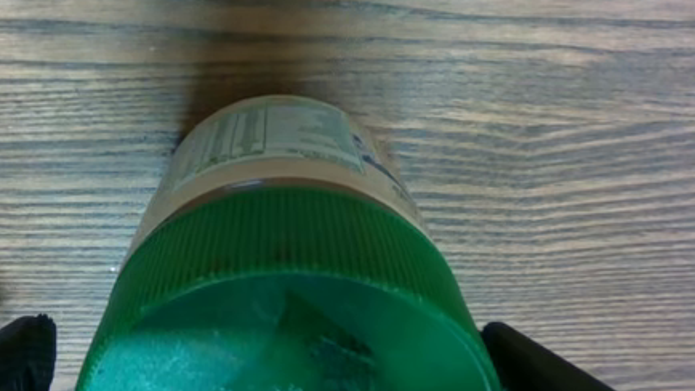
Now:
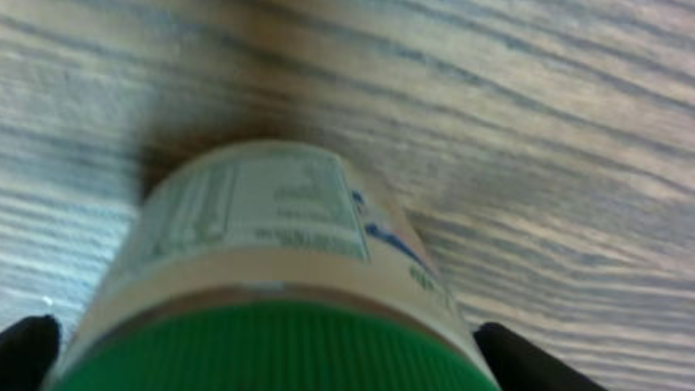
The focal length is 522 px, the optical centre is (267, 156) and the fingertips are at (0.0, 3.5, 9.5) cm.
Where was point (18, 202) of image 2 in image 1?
[69, 198]
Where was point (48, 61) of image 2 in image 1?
[62, 83]
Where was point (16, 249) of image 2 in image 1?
[78, 234]
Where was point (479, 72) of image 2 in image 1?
[390, 2]
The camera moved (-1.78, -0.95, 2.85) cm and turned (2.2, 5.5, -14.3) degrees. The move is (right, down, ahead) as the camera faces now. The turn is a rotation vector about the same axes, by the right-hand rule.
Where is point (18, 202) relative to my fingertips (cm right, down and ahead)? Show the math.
In image 1: (69, 198)
Lens distortion: small
With the camera's turn undone = (69, 198) rotated by (-2.2, -5.5, 14.3) degrees = (2, 161)
Parallax in y = 161 - 202 = -41 px
Pixels from centre = 161 - 156 = 5 px
Depth = (focal length × move down - pixels from centre × move ahead) / parallax = (522 × (-0.95) - 5 × 2.85) / (-41) = (-495.9 - 14.25) / (-41) = -510.15 / (-41) = 12.4 cm
Right of the camera = (x - centre x) × depth / focal length = (18 - 267) × 12.4 / 522 = -5.9 cm
Down from the camera = (y - centre y) × depth / focal length = (202 - 156) × 12.4 / 522 = 1.1 cm
Offset = (right, down, depth) - fingertips = (-5.9, 1.1, 12.4) - (0.0, 3.5, 9.5) = (-5.9, -2.4, 2.9) cm
If I closed now, would that point be between the fingertips? no
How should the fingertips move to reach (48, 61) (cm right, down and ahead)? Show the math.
In image 1: (62, 83)
Lens distortion: small
With the camera's turn undone = (62, 83) rotated by (-2.2, -5.5, 14.3) degrees = (27, 44)
Parallax in x = 27 - 48 = -21 px
Pixels from centre = 27 - 267 = -240 px
Depth = (focal length × move right - pixels from centre × move ahead) / parallax = (522 × (-1.78) - (-240) × 2.85) / (-21) = (-929.16 - (-684)) / (-21) = -245.16 / (-21) = 11.7 cm
Right of the camera = (x - centre x) × depth / focal length = (48 - 267) × 11.7 / 522 = -4.9 cm
Down from the camera = (y - centre y) × depth / focal length = (61 - 156) × 11.7 / 522 = -2.1 cm
Offset = (right, down, depth) - fingertips = (-4.9, -2.1, 11.7) - (0.0, 3.5, 9.5) = (-4.9, -5.6, 2.2) cm
If I closed now, would that point be between the fingertips? no
